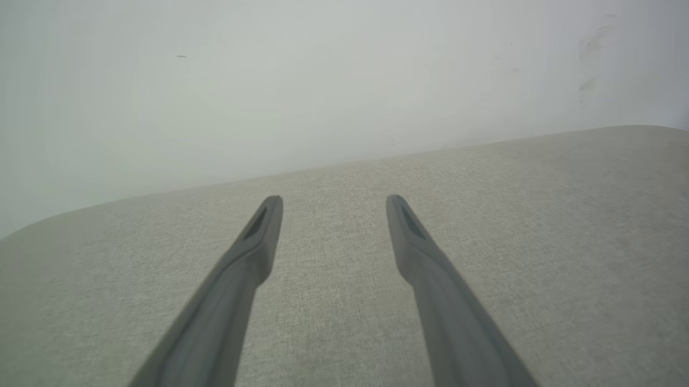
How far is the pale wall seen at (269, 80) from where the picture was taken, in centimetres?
I'd say 48.7 cm.
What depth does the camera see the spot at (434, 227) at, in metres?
Looks like 0.245 m.
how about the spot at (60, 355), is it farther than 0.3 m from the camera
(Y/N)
N.
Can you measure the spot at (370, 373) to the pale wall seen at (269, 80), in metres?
0.479 m or so.
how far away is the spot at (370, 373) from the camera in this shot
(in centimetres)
Somewhere near 14.9 cm.
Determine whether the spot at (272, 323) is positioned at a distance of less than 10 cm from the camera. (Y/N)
N.
